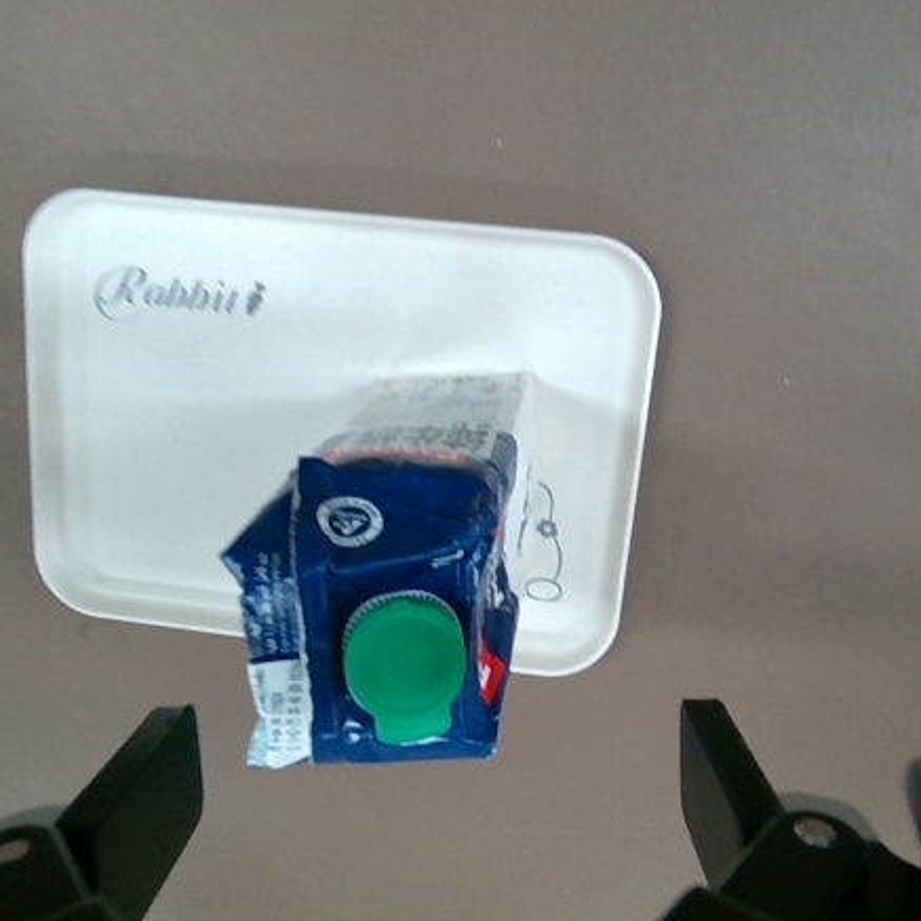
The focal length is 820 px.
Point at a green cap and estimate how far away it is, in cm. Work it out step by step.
Location: (401, 637)
Edges: (405, 593), (405, 742)
Apparent size = 742 - 593 = 149 px
Physical size ≈ 3.7 cm
Distance from the camera = focal length × physical size / apparent size = 820 × 3.7 / 149 = 20.4 cm
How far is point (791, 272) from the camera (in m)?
0.372
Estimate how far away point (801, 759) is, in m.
0.424
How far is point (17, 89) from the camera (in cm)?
38.6
